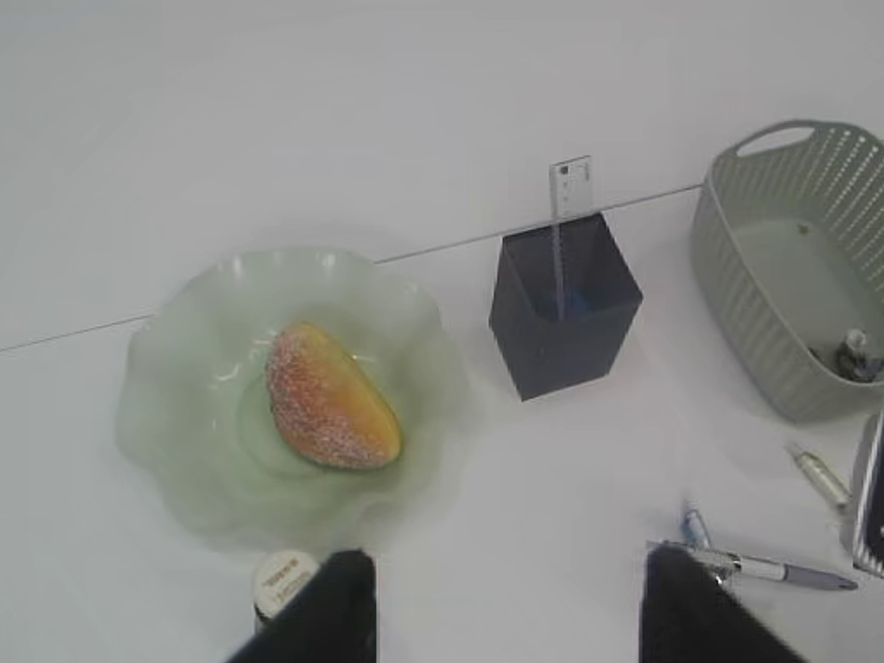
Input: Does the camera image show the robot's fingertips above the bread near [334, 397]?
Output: No.
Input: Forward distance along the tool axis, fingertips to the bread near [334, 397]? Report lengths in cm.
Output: It's 39.9 centimeters.
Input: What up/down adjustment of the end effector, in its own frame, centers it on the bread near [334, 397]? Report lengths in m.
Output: Shift 0.128 meters down.
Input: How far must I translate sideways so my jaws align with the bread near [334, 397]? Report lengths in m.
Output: Roughly 0.108 meters to the left.
